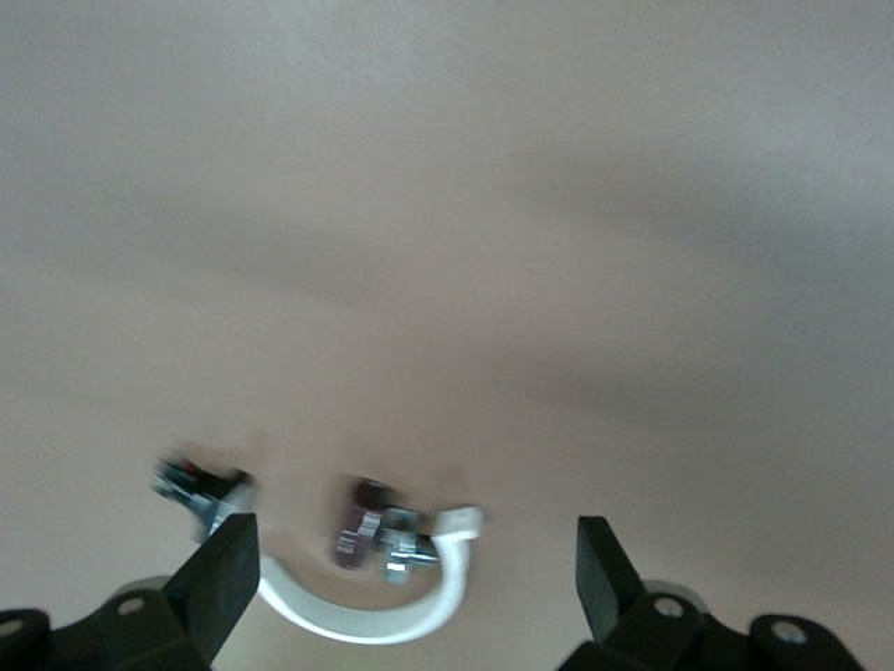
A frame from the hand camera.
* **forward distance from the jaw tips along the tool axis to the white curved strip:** 24.2 centimetres.
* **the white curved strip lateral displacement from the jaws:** 3.3 centimetres to the left.
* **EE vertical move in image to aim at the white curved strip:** Down.
